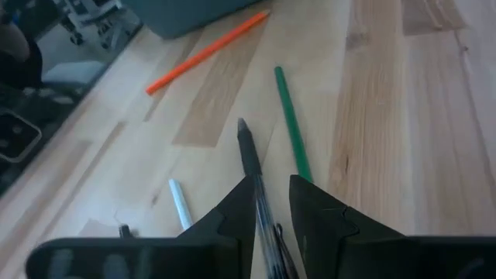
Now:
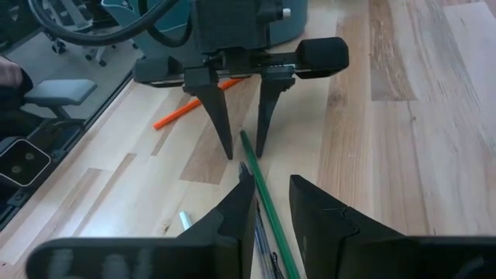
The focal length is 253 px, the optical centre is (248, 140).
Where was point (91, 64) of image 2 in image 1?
[106, 52]
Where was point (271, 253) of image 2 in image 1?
[275, 225]
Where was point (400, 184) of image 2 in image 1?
[449, 132]
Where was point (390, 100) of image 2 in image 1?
[430, 32]
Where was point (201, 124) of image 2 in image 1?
[197, 84]
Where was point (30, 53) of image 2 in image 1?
[50, 45]
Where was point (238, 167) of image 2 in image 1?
[237, 125]
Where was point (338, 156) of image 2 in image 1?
[361, 104]
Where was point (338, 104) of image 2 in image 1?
[359, 44]
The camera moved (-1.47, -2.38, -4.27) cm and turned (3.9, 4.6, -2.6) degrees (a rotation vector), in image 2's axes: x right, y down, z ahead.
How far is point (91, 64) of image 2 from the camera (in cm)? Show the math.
Same point in image 1: (106, 52)
Lens distortion: small
Without the rotation = (106, 52) rotated by (-3.9, -4.6, 2.6) degrees = (86, 60)
Disparity in x = 86 - 91 = -5 px, too small to triangulate
Depth by eye: about 270.6 cm
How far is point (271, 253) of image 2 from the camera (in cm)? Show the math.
Same point in image 1: (275, 225)
Lens distortion: small
Without the rotation = (275, 225) rotated by (-3.9, -4.6, 2.6) degrees = (251, 245)
Disparity in x = 251 - 271 = -20 px
Pixels from centre = 251 - 248 = 3 px
Depth = (focal length * move right - pixels from centre * move ahead) / disparity = (253 * (-1.47) - 3 * (-4.27)) / (-20) = (-371.91 - (-12.81)) / (-20) = -359.1 / (-20) = 18.0 cm
